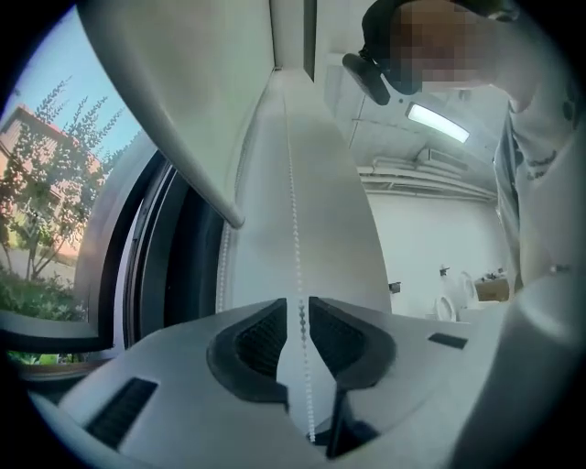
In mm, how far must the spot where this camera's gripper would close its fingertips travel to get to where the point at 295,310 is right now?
62

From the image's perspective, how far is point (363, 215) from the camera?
0.629ft

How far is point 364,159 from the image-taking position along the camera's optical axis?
5.985 ft

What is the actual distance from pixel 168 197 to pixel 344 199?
0.24 metres

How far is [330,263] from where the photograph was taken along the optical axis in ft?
0.56

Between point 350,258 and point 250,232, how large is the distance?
5.51 inches

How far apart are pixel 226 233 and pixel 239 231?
19mm

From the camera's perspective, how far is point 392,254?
1659 mm

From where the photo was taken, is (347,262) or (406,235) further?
(406,235)

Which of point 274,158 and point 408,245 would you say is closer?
point 274,158

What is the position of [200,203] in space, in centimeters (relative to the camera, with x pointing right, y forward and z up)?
(-13.0, 16.6, 4.0)

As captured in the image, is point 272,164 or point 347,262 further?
point 272,164

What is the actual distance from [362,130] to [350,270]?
1.97 meters

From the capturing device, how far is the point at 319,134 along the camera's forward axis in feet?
0.88

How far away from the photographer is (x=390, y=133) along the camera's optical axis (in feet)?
4.45

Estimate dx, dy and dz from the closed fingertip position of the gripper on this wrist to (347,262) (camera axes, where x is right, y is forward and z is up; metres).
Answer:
(0.060, 0.059, 0.016)

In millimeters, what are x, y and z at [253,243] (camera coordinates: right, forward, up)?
(-57, 183, -14)

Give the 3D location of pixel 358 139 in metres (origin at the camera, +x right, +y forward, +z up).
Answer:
(0.836, 1.520, 1.231)

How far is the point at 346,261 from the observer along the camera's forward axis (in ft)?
0.56

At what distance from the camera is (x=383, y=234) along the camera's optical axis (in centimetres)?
177.6

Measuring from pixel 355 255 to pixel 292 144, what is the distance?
24.4cm

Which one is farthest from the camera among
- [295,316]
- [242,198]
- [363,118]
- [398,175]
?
[398,175]

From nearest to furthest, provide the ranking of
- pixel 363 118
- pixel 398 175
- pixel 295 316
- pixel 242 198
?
pixel 295 316, pixel 242 198, pixel 363 118, pixel 398 175

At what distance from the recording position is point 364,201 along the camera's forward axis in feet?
0.66

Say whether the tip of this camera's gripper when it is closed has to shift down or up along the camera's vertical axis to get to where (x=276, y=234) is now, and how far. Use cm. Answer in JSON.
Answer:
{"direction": "up", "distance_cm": 5.1}

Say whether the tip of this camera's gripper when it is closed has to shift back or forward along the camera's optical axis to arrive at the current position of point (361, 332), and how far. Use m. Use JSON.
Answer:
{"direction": "back", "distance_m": 0.055}

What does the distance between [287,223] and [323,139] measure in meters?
0.21
